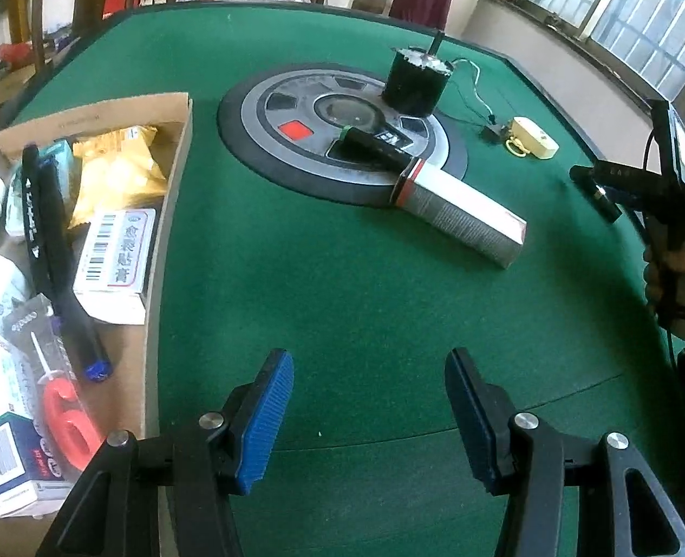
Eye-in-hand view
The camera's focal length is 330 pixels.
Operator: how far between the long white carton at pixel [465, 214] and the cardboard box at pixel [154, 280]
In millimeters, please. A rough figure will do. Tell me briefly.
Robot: approx 175mm
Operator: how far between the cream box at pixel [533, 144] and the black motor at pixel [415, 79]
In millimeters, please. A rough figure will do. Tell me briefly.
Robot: approx 160mm
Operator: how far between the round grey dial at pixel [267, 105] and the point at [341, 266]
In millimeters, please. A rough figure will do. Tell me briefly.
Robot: approx 166mm
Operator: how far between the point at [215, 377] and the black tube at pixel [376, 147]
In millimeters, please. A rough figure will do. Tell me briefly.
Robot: approx 181mm
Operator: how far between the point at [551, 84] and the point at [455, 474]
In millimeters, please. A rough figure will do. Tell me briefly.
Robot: approx 1554mm
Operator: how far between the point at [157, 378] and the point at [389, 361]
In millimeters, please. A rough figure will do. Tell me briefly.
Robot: approx 111mm
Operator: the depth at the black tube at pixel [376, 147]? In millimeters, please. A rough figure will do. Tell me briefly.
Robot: About 223mm.
